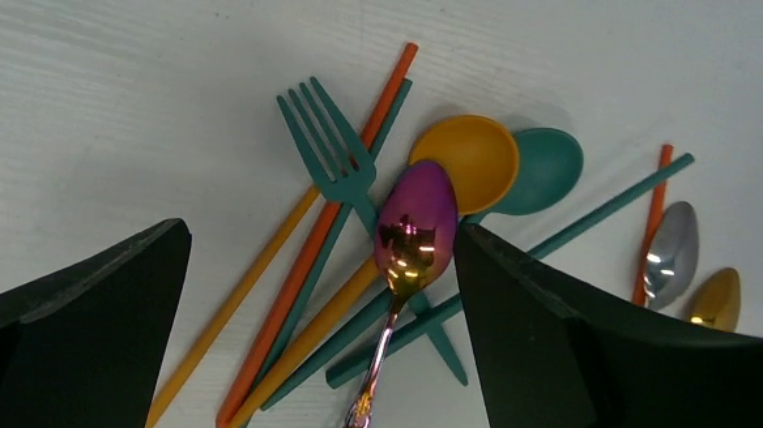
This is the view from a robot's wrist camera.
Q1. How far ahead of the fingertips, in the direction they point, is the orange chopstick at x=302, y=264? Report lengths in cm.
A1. about 2.3 cm

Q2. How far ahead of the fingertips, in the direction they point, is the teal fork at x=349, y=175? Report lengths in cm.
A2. about 4.2 cm

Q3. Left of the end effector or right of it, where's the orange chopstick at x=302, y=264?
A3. left

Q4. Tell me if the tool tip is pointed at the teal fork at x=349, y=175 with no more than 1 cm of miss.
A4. no

